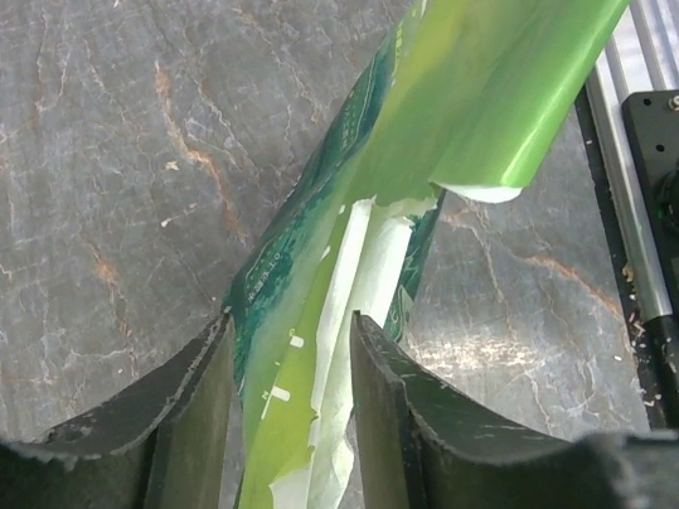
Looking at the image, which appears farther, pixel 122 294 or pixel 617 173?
pixel 617 173

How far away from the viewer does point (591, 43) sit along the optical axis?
108 millimetres

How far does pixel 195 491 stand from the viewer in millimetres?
90

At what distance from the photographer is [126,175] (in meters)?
0.413

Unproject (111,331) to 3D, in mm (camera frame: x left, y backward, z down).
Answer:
(163, -376, 55)

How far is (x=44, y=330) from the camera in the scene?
37.4 cm

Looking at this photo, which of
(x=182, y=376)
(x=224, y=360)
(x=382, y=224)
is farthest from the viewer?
(x=382, y=224)

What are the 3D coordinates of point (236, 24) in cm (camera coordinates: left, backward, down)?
(8.9, -46.0, -19.7)

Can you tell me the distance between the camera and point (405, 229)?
15.5cm

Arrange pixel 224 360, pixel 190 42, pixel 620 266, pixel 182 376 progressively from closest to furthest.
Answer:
pixel 182 376 → pixel 224 360 → pixel 620 266 → pixel 190 42

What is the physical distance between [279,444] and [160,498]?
112mm

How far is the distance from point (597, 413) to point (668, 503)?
38.2 centimetres

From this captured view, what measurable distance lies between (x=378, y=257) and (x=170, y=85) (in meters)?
0.347

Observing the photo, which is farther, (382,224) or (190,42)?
(190,42)

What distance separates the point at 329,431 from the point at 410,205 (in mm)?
73

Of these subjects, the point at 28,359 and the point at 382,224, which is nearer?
the point at 382,224

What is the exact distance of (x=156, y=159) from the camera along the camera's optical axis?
41.9 centimetres

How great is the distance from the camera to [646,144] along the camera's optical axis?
42.5 centimetres

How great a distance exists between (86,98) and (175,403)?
1.382ft

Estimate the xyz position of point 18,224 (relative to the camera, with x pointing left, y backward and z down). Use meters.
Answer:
(0.247, -0.398, -0.023)

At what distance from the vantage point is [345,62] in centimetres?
45.2

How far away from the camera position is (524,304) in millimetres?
393

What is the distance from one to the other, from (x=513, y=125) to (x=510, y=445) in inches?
2.53
